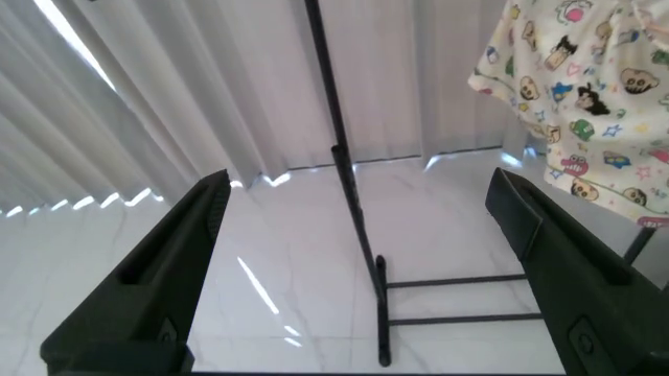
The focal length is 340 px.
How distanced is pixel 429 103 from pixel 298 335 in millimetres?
1097

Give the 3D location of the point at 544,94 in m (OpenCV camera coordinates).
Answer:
(0.426, -0.195, 0.683)

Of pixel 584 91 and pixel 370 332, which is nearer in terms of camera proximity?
pixel 584 91

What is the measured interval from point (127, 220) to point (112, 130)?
1.791 feet

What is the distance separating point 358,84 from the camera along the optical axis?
146.3 cm

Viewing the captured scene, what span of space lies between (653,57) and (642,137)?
0.438 ft

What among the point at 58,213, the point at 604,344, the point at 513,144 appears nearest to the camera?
the point at 604,344

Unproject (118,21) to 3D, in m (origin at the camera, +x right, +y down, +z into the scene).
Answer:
(-0.803, -0.634, 1.248)

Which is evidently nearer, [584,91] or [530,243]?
[530,243]

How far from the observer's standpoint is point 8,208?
2.119 metres

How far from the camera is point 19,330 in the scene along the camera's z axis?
58.99 inches

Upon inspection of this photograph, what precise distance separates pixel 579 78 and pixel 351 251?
100.9 cm

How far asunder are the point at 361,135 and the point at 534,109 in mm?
996

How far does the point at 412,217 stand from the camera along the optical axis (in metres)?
1.482

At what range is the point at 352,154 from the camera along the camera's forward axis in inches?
68.83

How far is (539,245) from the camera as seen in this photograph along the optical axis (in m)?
0.169

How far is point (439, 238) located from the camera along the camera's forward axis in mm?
1387

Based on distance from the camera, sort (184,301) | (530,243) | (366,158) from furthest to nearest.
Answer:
(366,158), (530,243), (184,301)

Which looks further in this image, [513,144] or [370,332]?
[513,144]

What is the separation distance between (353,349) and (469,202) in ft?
2.577

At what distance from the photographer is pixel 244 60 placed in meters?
1.402

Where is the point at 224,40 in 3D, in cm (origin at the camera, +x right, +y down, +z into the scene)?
(-43.2, -59.5, 132.9)

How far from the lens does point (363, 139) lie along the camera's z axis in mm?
1686
